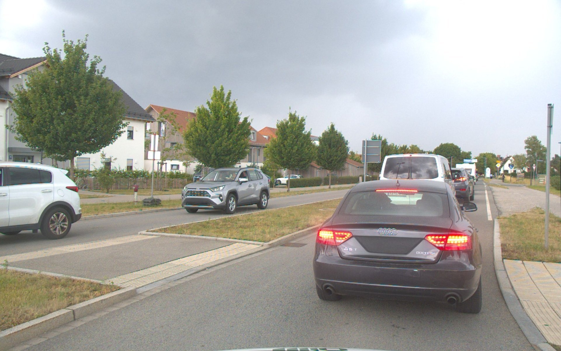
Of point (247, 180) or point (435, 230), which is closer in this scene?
point (435, 230)

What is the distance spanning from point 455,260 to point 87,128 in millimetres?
17838

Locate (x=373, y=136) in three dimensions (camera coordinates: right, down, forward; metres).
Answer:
(14.09, -5.47, 75.13)

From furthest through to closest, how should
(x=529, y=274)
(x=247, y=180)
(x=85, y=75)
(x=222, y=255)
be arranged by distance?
(x=85, y=75) > (x=247, y=180) > (x=222, y=255) > (x=529, y=274)

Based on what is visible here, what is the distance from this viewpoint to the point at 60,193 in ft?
35.0

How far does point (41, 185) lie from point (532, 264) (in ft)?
32.0

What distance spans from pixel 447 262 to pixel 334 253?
1087 millimetres

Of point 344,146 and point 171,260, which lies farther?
point 344,146

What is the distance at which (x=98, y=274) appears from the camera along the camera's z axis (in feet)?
22.6

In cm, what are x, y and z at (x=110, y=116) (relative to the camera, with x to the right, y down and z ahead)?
(-747, -228, 2012)

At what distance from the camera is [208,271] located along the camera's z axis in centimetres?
739

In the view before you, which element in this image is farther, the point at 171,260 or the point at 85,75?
the point at 85,75

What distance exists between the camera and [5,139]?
32.7 meters

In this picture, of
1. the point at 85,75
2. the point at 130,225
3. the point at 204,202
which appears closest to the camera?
the point at 130,225

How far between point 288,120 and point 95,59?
2347 centimetres

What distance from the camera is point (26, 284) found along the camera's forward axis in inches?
240

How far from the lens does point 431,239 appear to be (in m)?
4.51

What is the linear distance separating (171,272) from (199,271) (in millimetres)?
419

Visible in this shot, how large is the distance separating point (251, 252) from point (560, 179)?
60.0 metres

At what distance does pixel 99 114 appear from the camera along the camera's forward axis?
19757mm

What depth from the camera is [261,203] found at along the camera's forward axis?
19.3m

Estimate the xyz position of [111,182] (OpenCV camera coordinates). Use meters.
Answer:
(-12.10, 0.69, 32.90)

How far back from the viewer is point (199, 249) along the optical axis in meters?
9.07
